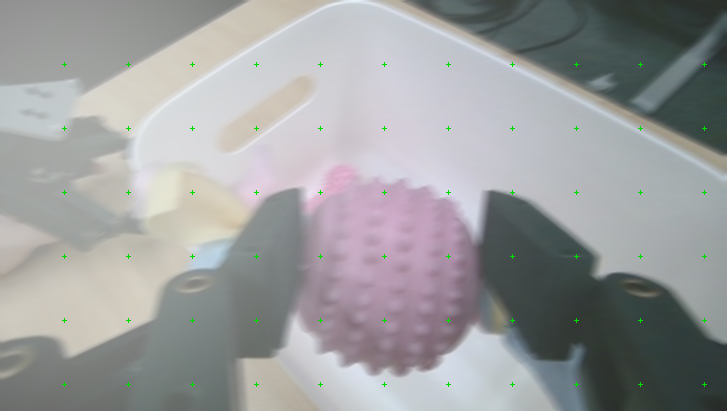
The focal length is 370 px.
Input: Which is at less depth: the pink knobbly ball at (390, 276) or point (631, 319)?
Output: point (631, 319)
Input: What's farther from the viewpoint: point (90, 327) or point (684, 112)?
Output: point (684, 112)
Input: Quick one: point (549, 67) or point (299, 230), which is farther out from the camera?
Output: point (549, 67)
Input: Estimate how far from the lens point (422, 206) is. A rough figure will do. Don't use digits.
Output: four inches
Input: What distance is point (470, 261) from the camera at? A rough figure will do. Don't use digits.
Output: four inches
